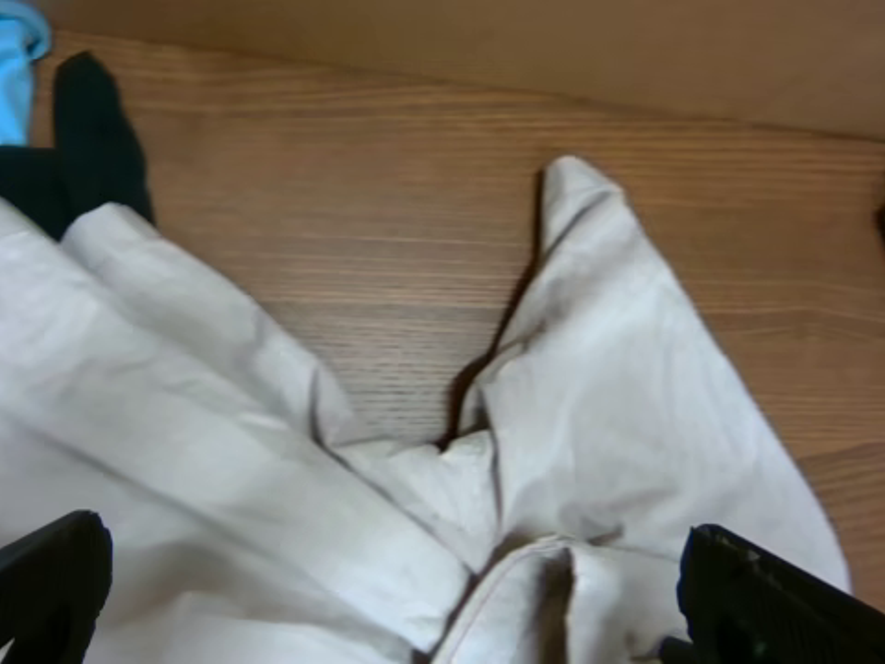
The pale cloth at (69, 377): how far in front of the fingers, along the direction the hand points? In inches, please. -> I'd say 7.1 in.
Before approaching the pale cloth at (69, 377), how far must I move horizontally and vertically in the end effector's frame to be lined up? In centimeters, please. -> You'd move 16.1 cm to the left and 7.4 cm down.
